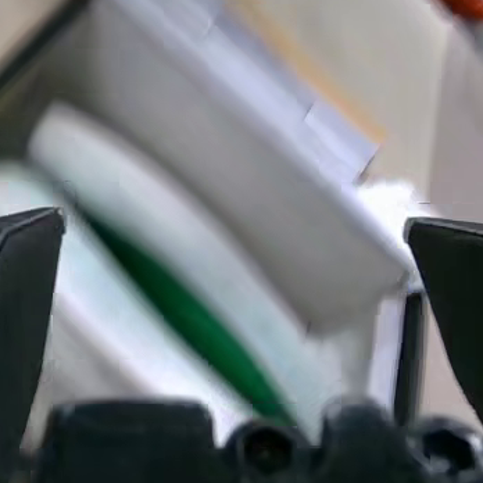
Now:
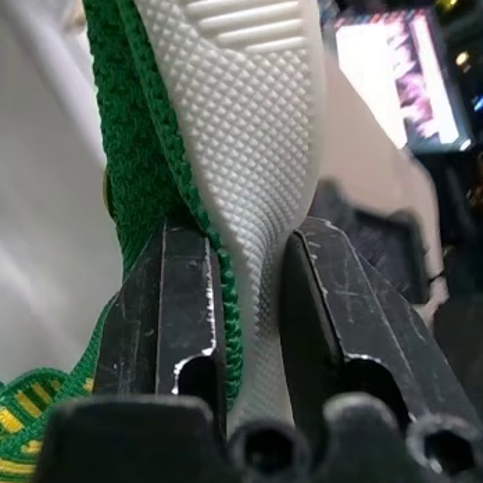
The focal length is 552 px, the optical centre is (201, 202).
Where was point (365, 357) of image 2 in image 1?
on the gripper
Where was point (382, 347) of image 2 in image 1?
on the gripper
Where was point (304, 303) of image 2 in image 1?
on the gripper
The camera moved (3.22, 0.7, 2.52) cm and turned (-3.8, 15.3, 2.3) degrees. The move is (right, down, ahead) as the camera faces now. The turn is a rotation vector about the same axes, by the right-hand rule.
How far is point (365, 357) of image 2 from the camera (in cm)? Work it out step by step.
Same point in image 1: it moves with the camera, so can't triangulate
Depth ≈ 6.2 cm
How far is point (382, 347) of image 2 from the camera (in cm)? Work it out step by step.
Same point in image 1: it moves with the camera, so can't triangulate
Depth ≈ 6.3 cm
